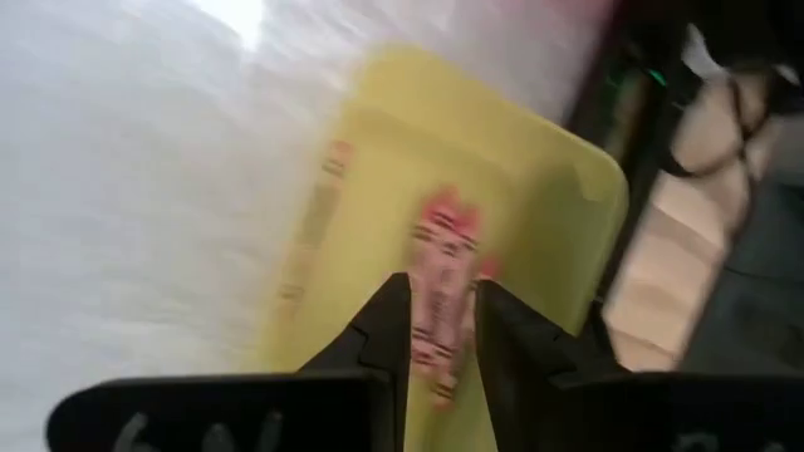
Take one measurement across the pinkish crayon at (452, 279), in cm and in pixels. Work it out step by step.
Physical size ≈ 8.8 cm
Opposite edges: (438, 367), (465, 210)
Size in the image = √((465 − 438)² + (367 − 210)²) = 159 px
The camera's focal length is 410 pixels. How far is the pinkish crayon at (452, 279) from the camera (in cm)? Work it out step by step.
Distance from the camera = focal length × physical size / size in the image = 410 × 8.8 / 159 = 22.7 cm
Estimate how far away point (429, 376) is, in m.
0.225
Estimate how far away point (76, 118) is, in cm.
15.9
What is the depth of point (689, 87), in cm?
24.5
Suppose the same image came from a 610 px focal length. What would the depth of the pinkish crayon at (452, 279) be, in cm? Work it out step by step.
Distance from the camera = focal length × physical size / size in the image = 610 × 8.8 / 159 = 33.8 cm
